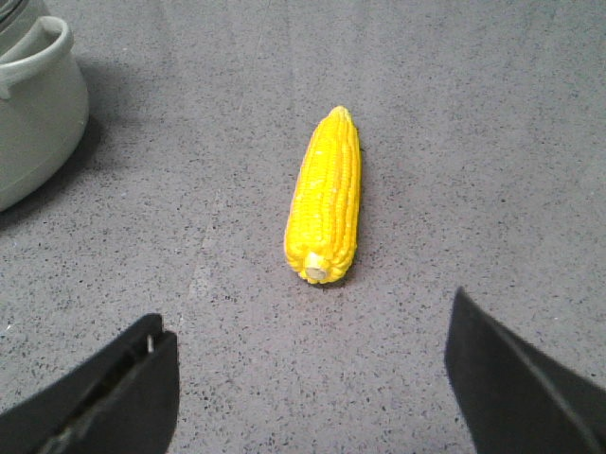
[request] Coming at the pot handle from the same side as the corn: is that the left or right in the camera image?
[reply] right
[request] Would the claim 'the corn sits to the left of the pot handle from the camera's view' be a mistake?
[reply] yes
